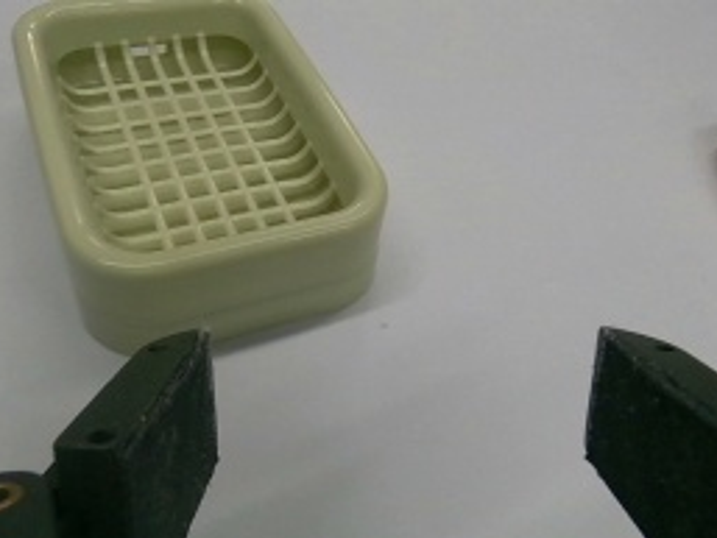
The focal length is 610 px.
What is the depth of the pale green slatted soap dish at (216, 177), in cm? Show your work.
Actual size ~ 8.3 cm
Opposite edges: (52, 193), (344, 116)
Size in pixels = sqrt((344 - 52)**2 + (193 - 116)**2) = 302 px
Depth = focal length * actual size / size in pixels = 610 * 8.3 / 302 = 16.8 cm
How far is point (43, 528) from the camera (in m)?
0.061
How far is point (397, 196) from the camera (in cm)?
20.9
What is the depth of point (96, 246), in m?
0.139
